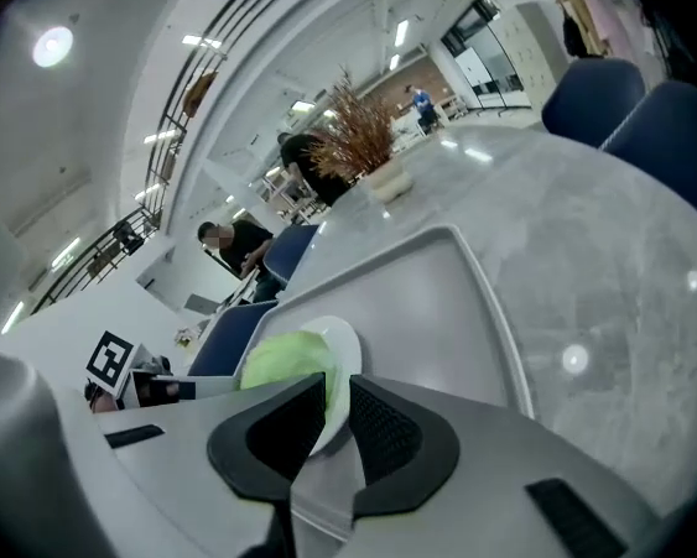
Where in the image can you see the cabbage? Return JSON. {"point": [286, 361]}
